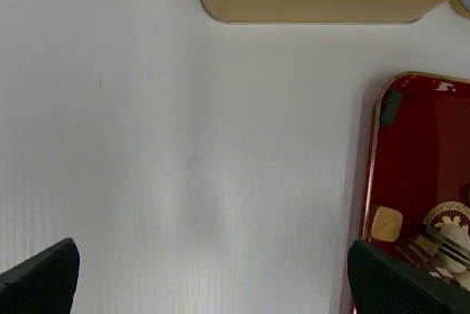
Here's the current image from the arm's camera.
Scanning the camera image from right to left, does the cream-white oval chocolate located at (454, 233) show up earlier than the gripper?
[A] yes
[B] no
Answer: [A] yes
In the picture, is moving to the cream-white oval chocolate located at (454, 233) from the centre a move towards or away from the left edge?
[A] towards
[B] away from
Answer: [B] away from
